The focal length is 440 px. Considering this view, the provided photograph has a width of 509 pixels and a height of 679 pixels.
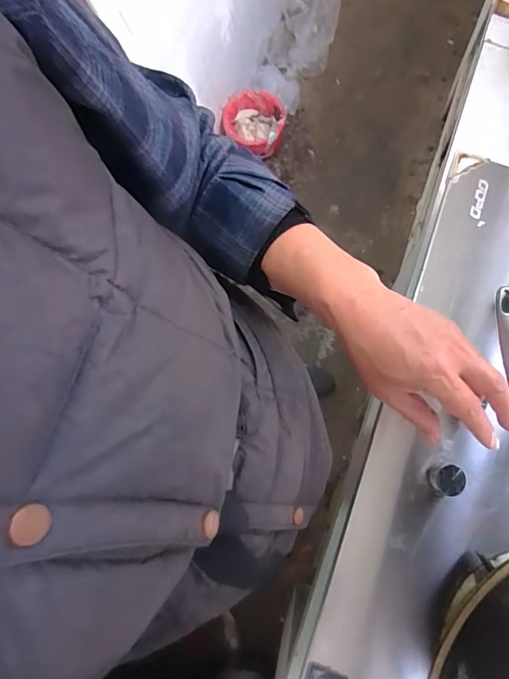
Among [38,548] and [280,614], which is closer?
[38,548]

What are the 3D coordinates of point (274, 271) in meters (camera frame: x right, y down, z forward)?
(0.023, -0.057, 0.368)

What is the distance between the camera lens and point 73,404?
0.200 m

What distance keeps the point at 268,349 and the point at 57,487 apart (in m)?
0.230

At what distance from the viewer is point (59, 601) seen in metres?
0.208

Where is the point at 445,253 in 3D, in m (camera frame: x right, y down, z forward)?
(0.261, -0.116, 0.548)

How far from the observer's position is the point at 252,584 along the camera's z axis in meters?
0.387

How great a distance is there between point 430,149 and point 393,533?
53.45 inches

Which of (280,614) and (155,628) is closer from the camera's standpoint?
(155,628)

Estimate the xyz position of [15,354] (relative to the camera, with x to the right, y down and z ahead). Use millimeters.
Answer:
(-75, 4, 168)

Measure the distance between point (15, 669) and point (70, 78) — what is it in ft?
0.825

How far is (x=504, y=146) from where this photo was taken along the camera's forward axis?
0.631 metres

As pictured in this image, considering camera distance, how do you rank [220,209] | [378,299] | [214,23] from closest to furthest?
[378,299], [220,209], [214,23]

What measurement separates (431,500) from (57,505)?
429 millimetres

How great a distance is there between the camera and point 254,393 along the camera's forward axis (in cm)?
36.1

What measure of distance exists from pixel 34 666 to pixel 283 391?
0.748ft

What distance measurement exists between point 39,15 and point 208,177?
0.632ft

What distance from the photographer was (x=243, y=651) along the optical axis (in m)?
1.267

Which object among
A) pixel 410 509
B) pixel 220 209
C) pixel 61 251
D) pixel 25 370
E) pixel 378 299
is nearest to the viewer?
pixel 25 370

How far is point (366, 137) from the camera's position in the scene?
1.488 metres

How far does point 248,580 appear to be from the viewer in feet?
1.235

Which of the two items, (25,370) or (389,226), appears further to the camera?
(389,226)

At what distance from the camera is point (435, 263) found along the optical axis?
55.7 cm
